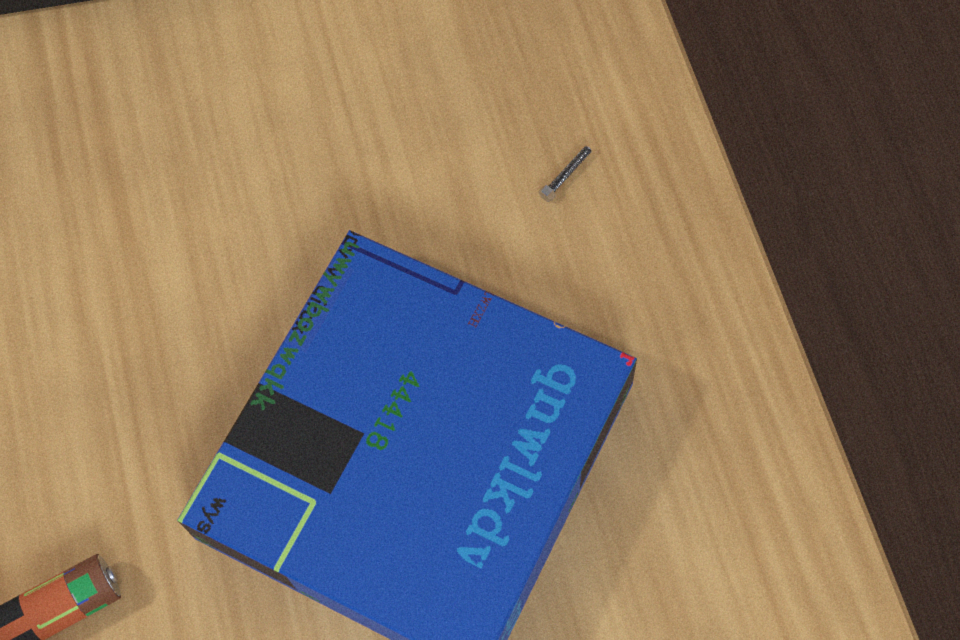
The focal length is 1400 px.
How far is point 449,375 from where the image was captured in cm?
39.3

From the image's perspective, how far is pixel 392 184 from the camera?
44.4 cm

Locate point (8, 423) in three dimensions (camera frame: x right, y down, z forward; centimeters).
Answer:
(-14.1, 3.1, 41.9)

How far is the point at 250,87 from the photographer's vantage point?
460 mm

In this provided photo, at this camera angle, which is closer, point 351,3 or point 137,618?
point 137,618

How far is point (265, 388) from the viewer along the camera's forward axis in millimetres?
394

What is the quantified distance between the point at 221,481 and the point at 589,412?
10.3cm

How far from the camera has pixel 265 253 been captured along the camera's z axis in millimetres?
437

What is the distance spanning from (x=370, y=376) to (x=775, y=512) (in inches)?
4.78

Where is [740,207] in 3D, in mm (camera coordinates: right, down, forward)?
(81, -35, 436)

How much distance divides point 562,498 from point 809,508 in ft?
0.244

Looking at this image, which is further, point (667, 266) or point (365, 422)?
point (667, 266)

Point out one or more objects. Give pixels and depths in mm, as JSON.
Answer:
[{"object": "battery", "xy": [60, 601], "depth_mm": 384}]

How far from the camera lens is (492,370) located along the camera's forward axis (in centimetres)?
39.4

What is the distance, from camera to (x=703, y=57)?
1.240 meters

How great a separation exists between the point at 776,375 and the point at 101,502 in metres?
0.201

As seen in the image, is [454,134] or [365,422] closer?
[365,422]

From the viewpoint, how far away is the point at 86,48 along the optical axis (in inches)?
18.46
